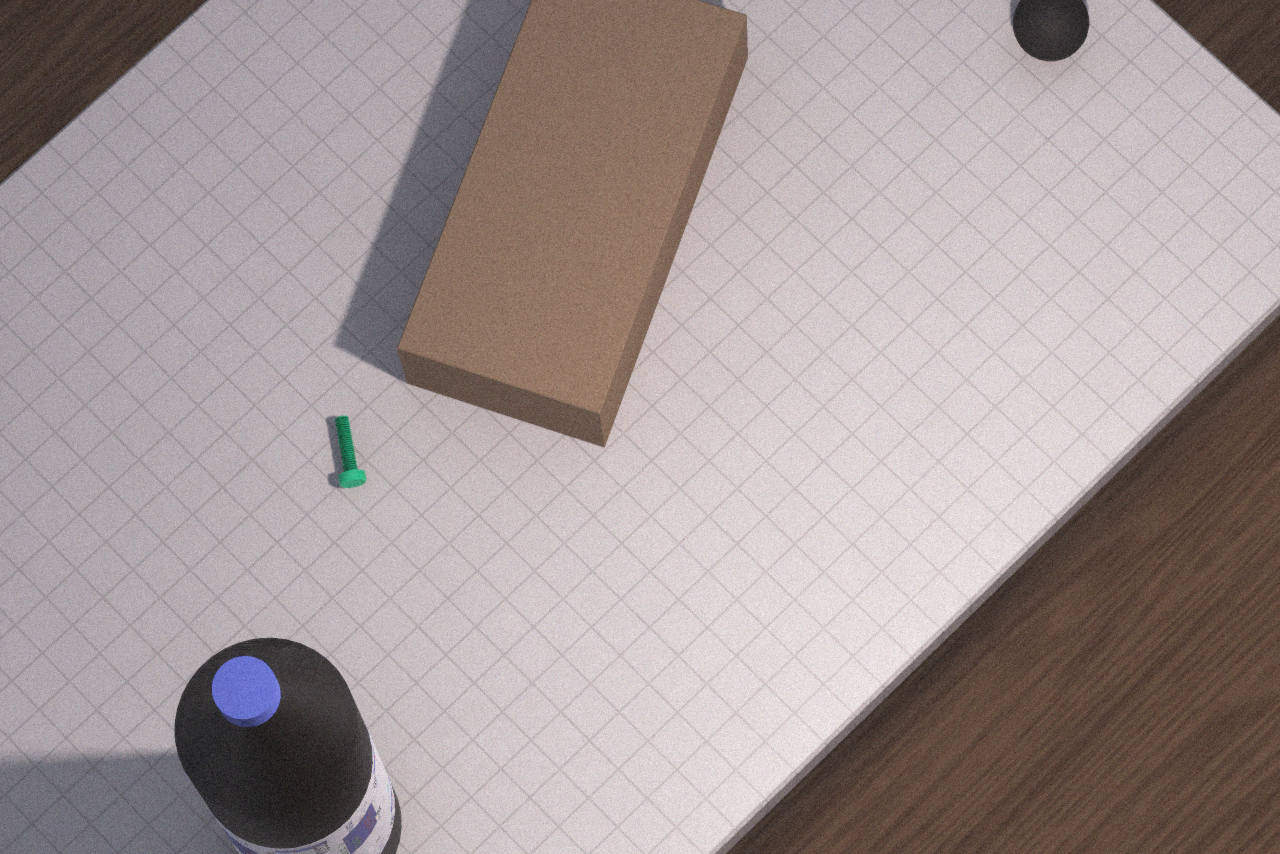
Less than 3 metres between the lens and the ball at <1050, 27>? Yep.
Check if the bottle at <285, 753> is closer to camera than the bolt at <348, 456>. Yep.
Along the viewing direction, how far away is the spot at pixel <591, 417>, in m? Around 2.16 metres.
Which is farther away in this picture, the spot at pixel <328, 698> or the spot at pixel <708, 145>? The spot at pixel <708, 145>.
Quick one: how much further out is the spot at pixel <1028, 691> than the spot at pixel <817, 30>, in m? Around 0.65 metres.
Determine the distance from the box at <574, 209> to the spot at pixel <328, 698>. Measure in m. Around 0.38 metres.
Depth of the box at <574, 209> from the viewer, in m? Around 2.18 metres.
